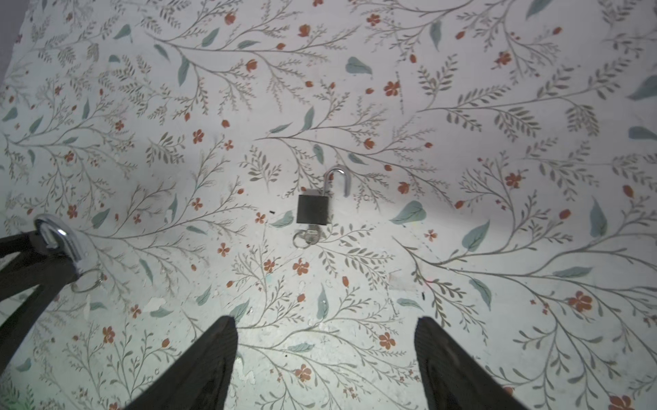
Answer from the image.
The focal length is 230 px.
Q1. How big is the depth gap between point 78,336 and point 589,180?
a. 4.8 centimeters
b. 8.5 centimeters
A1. b.

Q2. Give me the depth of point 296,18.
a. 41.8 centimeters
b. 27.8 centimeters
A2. b.

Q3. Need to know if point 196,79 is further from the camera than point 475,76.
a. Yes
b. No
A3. a.

